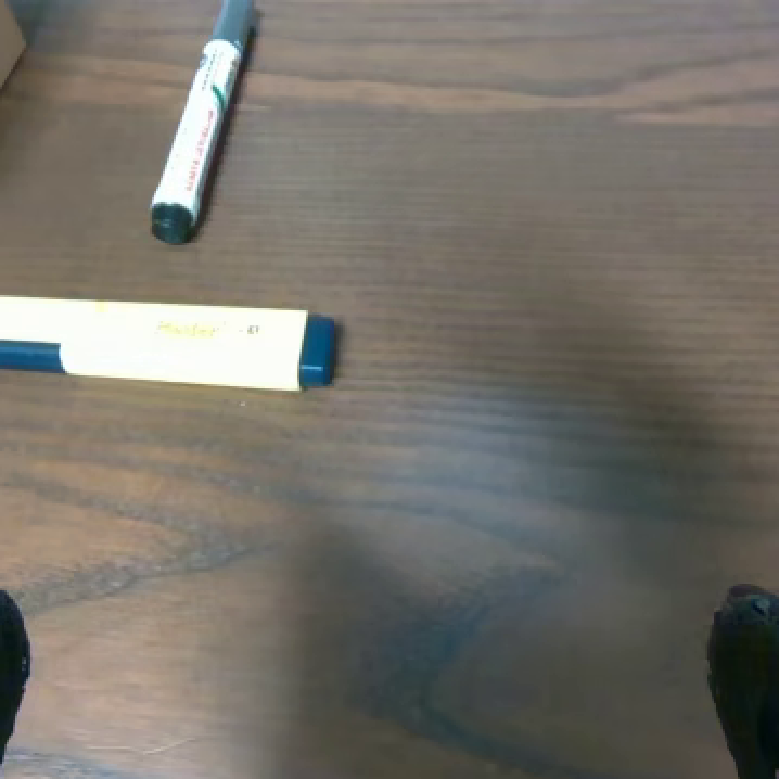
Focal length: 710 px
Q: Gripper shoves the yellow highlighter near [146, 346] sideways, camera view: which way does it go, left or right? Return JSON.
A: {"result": "left"}
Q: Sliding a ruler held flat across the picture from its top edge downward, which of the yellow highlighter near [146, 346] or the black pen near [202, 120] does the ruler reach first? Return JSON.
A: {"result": "the black pen"}
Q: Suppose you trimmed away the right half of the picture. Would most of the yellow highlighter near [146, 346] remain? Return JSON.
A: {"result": "yes"}
